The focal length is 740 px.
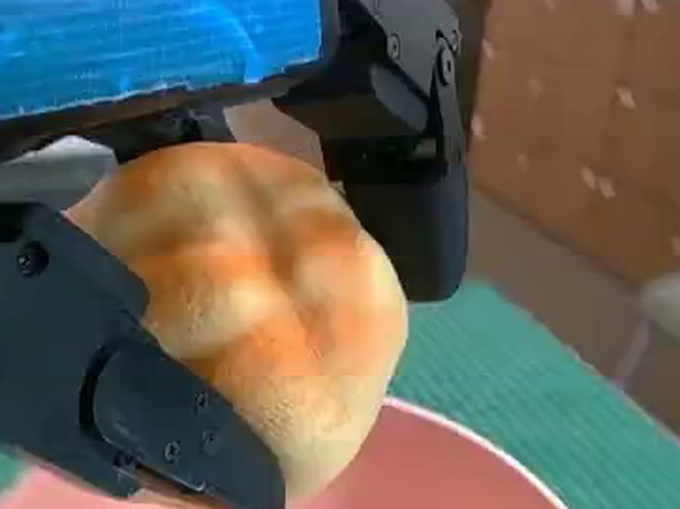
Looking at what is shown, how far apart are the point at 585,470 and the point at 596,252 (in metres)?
1.810

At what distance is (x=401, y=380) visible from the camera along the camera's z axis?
478mm

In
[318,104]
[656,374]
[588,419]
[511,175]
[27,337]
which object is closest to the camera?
[27,337]

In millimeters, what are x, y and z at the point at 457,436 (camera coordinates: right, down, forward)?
(44, 69, 288)

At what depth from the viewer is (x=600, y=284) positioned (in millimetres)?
2011

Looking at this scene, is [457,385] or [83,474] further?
[457,385]

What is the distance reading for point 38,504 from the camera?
250 mm

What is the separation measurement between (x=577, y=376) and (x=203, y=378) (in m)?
0.430

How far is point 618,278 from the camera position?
2.045 m

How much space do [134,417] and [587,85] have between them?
2175 millimetres

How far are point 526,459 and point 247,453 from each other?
334 millimetres

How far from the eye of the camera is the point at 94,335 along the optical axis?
9.8 cm

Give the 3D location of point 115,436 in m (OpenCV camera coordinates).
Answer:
(-0.030, 0.024, 0.099)

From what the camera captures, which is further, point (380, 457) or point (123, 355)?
point (380, 457)

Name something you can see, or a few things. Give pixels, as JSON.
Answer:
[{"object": "bun", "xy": [258, 310]}]

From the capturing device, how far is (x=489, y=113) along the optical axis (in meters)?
2.497

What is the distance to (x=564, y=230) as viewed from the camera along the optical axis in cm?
222.7

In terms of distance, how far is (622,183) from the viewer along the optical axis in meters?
2.006
